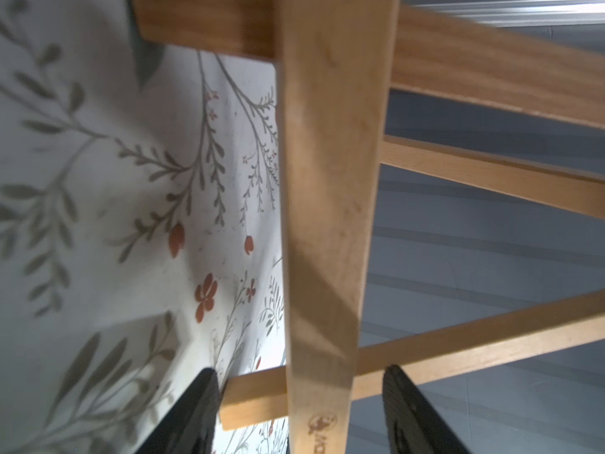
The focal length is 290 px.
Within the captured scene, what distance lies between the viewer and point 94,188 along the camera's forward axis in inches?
2.51

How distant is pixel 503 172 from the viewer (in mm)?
173

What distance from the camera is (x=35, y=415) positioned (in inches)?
2.31

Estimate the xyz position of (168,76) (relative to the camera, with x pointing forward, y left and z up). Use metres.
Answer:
(0.080, 0.038, 0.040)

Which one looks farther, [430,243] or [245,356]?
[430,243]

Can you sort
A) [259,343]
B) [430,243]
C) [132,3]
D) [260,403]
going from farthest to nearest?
1. [430,243]
2. [259,343]
3. [260,403]
4. [132,3]

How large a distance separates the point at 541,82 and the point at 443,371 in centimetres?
10.8

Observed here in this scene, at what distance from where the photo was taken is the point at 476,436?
30.4cm

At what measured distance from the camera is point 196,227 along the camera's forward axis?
0.336 ft

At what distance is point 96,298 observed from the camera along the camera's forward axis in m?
0.068

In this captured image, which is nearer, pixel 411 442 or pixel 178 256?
pixel 411 442

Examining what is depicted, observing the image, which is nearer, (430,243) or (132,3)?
(132,3)

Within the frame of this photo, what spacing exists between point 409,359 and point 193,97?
0.127m

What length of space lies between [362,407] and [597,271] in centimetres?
27.9

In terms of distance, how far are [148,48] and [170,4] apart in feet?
0.050

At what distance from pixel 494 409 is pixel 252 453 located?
260 mm

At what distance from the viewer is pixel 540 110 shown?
0.246ft

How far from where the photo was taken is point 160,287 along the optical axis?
0.293 feet

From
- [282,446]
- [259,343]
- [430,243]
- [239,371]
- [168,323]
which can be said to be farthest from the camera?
[430,243]

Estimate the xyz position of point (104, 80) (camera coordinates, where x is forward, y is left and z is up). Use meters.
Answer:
(0.062, 0.044, 0.031)

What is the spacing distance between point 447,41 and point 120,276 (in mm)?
97

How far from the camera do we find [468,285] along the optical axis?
1.049ft

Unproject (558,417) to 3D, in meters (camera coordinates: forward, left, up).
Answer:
(0.290, -0.251, -0.175)
